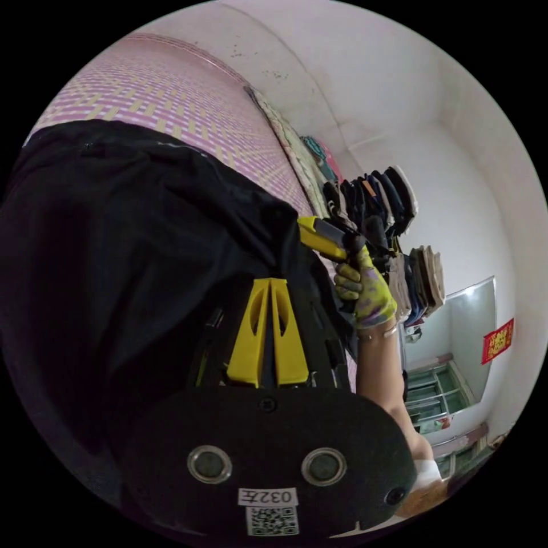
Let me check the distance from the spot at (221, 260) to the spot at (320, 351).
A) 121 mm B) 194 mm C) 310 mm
A

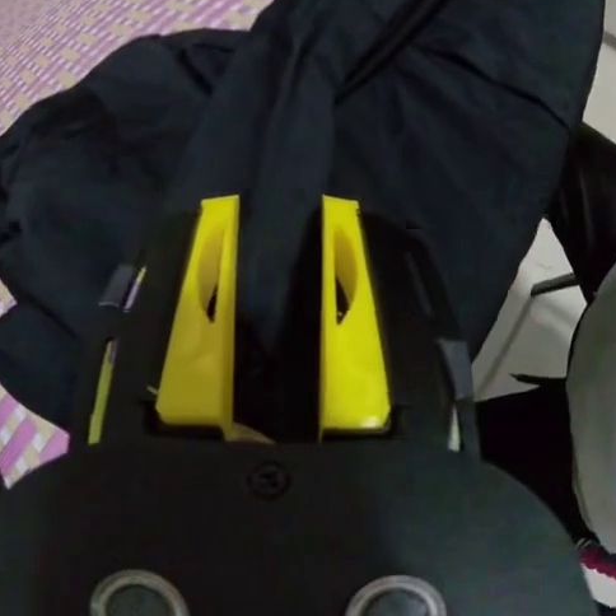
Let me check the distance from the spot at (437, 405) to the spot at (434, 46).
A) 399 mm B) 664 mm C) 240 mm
C

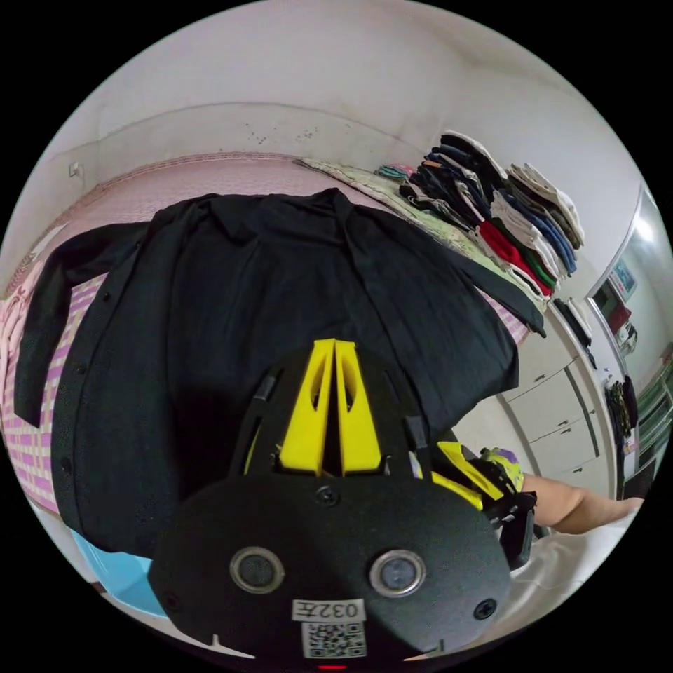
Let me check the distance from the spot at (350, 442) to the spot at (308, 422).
18 mm

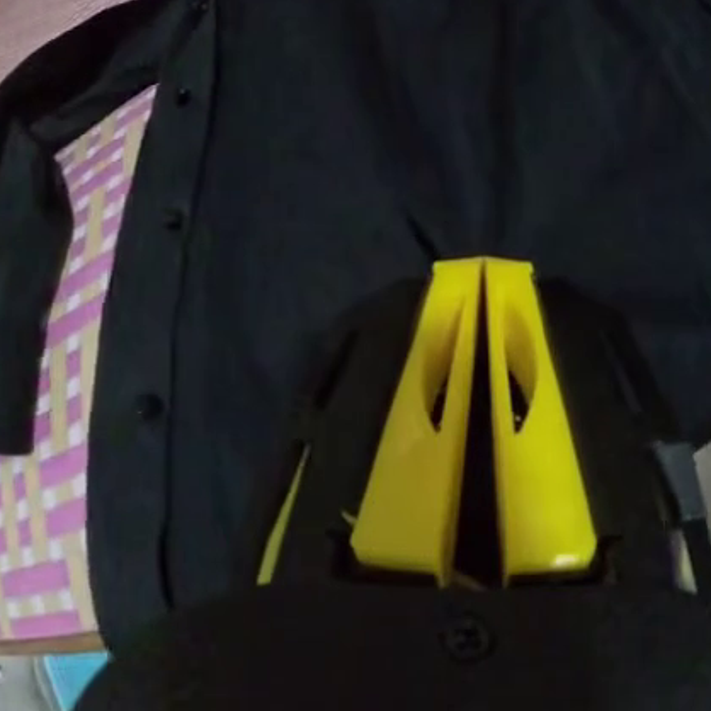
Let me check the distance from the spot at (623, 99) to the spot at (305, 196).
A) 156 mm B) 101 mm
A

